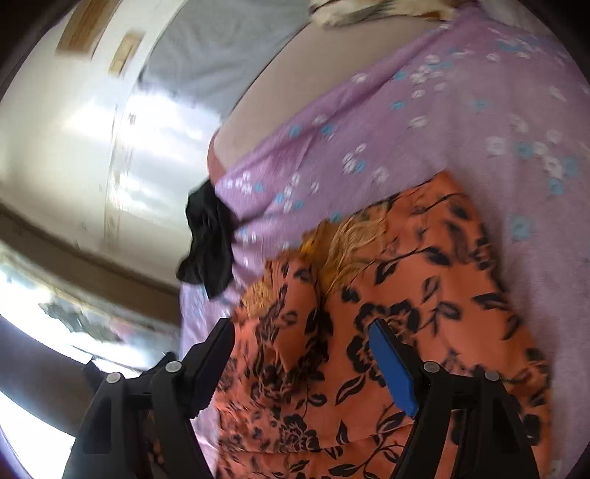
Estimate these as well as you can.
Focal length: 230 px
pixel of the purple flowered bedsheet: x=424, y=122
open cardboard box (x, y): No open cardboard box in view
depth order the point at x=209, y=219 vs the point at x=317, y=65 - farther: point at x=209, y=219
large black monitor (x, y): Can't see any large black monitor
